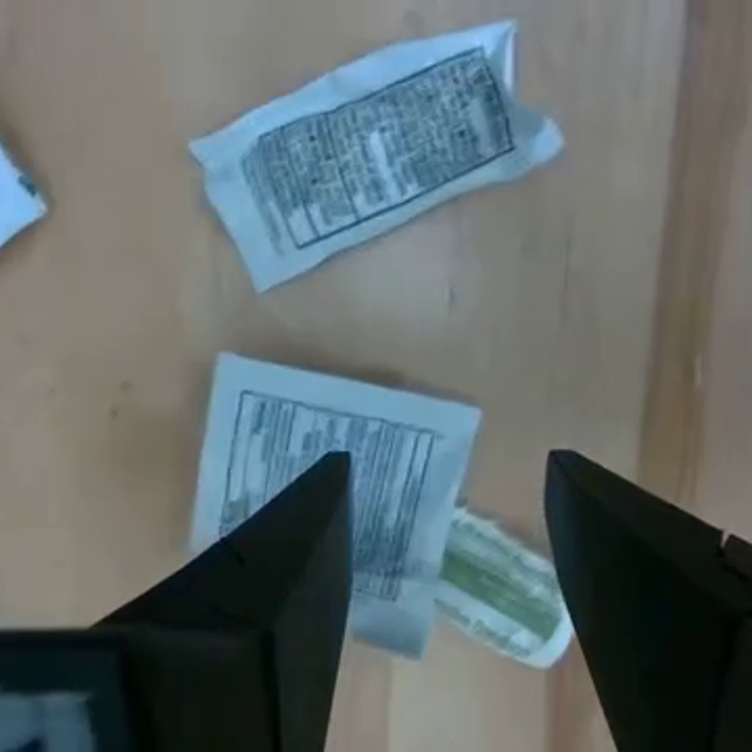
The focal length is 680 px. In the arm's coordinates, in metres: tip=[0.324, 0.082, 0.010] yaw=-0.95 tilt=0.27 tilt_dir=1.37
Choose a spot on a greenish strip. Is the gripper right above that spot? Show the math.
Greenish strip: pixel (498, 581)
Spot straight below the gripper: (472, 465)
Error right in the image ≈ 0.005 m
Error up in the image ≈ -0.024 m
Image right, in the arm's axes = (cos(yaw), sin(yaw)) = (cos(-0.95), sin(-0.95)) = (0.582, -0.813)
Image up, in the arm's axes = (-sin(yaw), cos(yaw)) = (0.813, 0.582)
Move = error right × image right + error up × image up = 0.005 × (0.582, -0.813) + (-0.024) × (0.813, 0.582) = (-0.017, -0.018) m
New position = tip + move = (0.324, 0.082) + (-0.017, -0.018) = (0.307, 0.064) m
Distance to move = √((-0.017)² + (-0.018)²) = 0.025 m
Lined up (within 0.02 m)? 0.025 ≥ 0.02, so no
